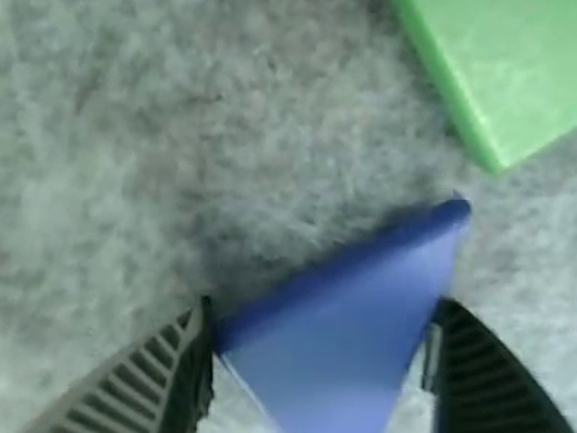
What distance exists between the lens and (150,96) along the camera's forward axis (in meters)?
0.112

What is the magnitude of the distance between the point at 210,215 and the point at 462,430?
0.057 metres

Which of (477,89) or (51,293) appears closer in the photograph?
(477,89)

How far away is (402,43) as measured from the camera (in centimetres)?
11.1

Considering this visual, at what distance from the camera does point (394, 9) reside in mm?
110

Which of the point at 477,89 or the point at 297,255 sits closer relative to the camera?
the point at 477,89

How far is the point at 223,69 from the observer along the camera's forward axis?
11.0cm

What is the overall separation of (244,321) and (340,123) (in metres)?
0.040

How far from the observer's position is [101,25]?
0.107 metres

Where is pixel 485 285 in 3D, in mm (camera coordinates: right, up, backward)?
(38, -13, -128)

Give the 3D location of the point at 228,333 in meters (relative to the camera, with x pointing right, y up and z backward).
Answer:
(-0.011, -0.021, -0.120)

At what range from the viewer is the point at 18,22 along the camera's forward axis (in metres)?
0.107

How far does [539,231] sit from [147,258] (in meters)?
0.074

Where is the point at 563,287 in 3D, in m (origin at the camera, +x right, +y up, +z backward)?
(0.053, -0.014, -0.128)

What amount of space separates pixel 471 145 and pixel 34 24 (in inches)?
2.91

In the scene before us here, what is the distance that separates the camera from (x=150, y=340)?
107 millimetres

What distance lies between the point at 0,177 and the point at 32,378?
42 mm

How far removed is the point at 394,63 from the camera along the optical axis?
11.1cm

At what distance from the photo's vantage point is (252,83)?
110mm

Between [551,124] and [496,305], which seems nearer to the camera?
[551,124]
